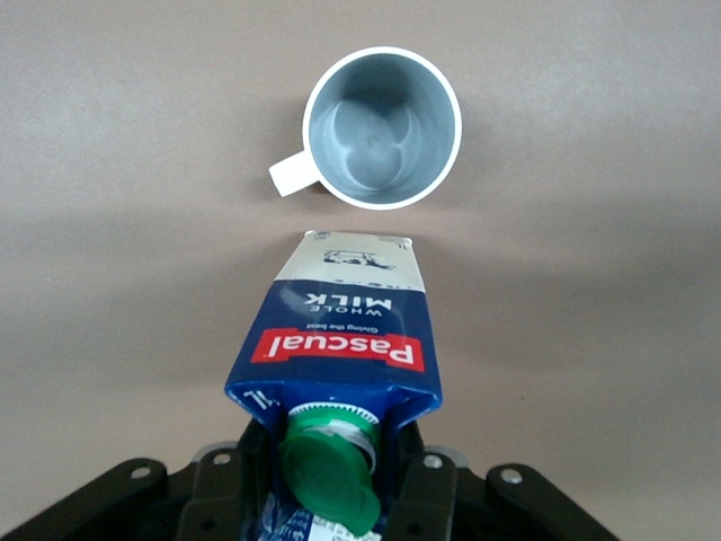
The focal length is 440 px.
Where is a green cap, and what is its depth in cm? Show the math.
Location: (327, 472)
Edges: (282, 471), (369, 468)
Apparent span = √((369 − 282)² + (471 − 468)²) = 87 px
Physical span ≈ 2.7 cm
Depth = focal length × physical span ÷ apparent span = 440 × 2.7 ÷ 87 = 13.7 cm
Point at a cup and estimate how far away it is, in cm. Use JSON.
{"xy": [381, 118], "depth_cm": 31.4}
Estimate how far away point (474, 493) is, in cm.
11.1
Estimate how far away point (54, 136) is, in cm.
31.2
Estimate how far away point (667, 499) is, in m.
0.404
